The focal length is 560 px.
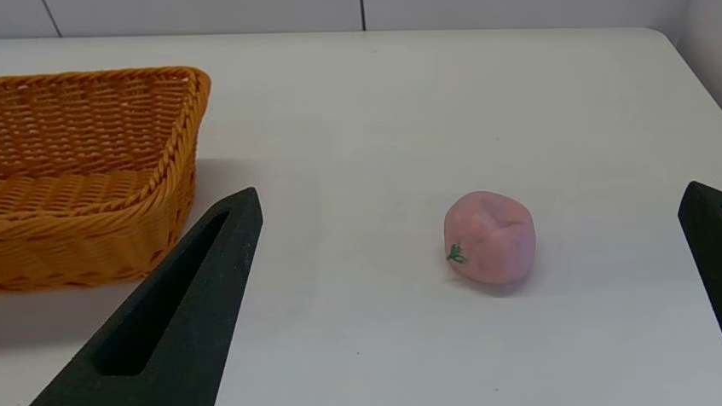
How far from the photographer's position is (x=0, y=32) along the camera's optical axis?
0.69 meters

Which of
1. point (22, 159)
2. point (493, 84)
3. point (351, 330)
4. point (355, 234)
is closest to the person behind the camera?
point (351, 330)

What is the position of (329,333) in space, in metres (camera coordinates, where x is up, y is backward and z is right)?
(-0.083, -0.349, -0.020)

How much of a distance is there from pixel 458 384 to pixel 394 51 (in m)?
0.42

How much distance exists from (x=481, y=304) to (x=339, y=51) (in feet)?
1.24

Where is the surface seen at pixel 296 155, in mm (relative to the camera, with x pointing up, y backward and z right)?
(41, -488, -56)

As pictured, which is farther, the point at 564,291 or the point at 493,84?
the point at 493,84

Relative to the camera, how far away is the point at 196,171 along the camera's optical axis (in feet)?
1.59

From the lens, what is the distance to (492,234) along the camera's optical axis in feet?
1.16

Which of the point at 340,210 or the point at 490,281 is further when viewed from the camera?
the point at 340,210

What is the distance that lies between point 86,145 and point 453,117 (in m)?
0.33

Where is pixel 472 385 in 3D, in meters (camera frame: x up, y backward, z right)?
(-0.108, -0.317, 0.066)

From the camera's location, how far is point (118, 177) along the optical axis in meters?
0.48

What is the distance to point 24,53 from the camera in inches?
26.38

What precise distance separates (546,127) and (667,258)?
17.4cm

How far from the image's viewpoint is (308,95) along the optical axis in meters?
0.57

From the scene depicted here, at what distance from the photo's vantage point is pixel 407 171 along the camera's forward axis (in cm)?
46.6

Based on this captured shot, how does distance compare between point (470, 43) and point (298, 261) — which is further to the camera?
point (470, 43)

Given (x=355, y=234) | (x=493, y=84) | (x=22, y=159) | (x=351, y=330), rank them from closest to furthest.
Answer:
(x=351, y=330) → (x=355, y=234) → (x=22, y=159) → (x=493, y=84)

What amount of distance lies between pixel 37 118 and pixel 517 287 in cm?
41.2

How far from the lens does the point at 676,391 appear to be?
307 millimetres

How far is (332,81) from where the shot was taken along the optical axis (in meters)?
0.58

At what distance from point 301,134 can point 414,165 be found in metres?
0.11
